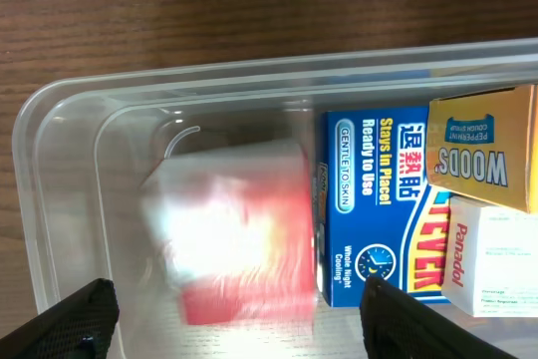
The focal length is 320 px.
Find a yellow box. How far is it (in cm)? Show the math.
Position in the image: (485, 158)
Edge pixels: (486, 92), (486, 200)
Apparent size = 200 - 92 = 108 px
True size: about 4.0 cm
Distance from the camera = focal length * true size / apparent size = 320 * 4.0 / 108 = 11.9 cm
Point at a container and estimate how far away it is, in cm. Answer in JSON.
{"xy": [101, 124], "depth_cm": 18.8}
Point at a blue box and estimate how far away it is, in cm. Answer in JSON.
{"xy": [382, 210], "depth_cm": 16.0}
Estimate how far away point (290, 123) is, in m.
0.182
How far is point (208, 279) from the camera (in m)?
0.156
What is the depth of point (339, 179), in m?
0.160
